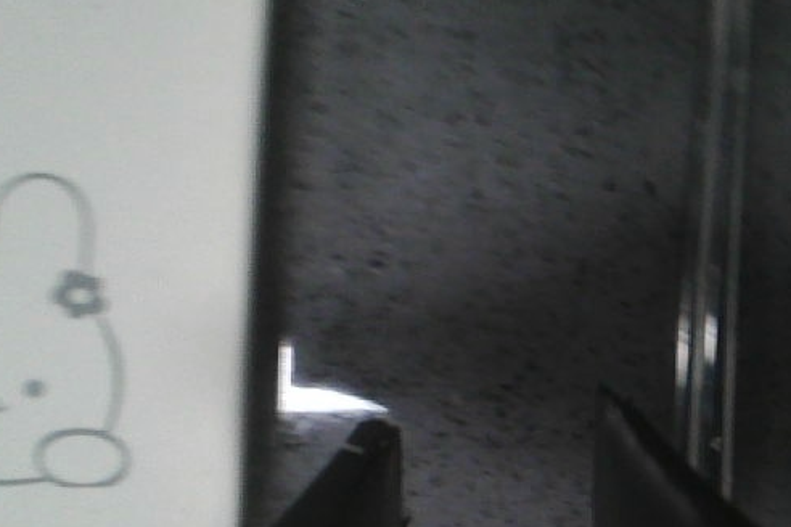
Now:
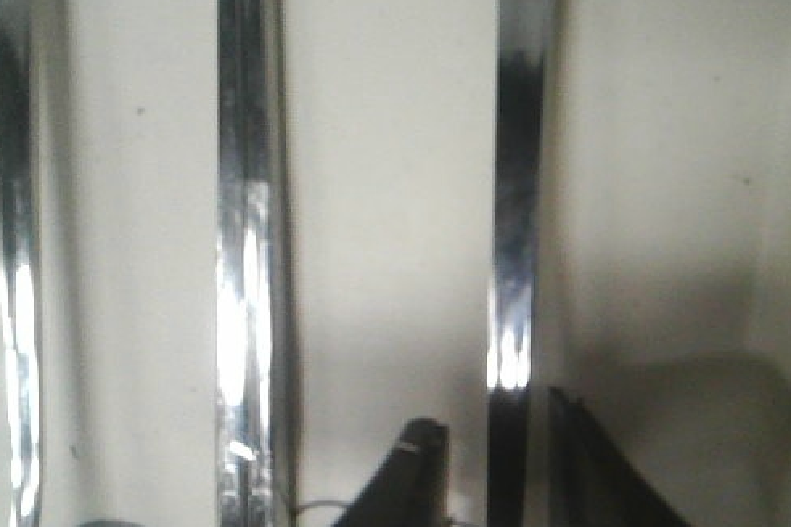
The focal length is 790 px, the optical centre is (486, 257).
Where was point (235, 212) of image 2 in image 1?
out of view
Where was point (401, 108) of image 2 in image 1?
out of view
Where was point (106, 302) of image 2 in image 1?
out of view
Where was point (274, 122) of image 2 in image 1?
out of view
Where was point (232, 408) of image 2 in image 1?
out of view
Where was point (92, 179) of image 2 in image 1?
out of view
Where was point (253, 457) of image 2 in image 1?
out of view
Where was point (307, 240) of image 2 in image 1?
out of view
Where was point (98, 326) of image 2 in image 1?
out of view
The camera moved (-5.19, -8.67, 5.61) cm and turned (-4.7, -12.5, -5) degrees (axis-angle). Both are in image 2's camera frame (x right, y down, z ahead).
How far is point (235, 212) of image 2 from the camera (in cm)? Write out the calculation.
In image 1: out of view, so can't triangulate
Depth by eye ≈ 13.8 cm
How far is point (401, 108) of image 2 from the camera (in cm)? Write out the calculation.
In image 1: out of view, so can't triangulate
Depth by eye ≈ 13.0 cm
